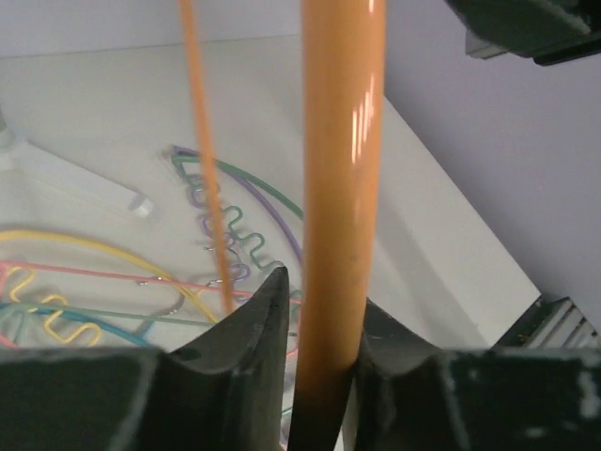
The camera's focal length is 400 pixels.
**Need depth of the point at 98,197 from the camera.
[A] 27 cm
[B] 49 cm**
B

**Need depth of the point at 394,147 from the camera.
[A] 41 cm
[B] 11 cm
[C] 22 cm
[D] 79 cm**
D

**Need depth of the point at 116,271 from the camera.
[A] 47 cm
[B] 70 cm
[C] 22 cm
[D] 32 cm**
A

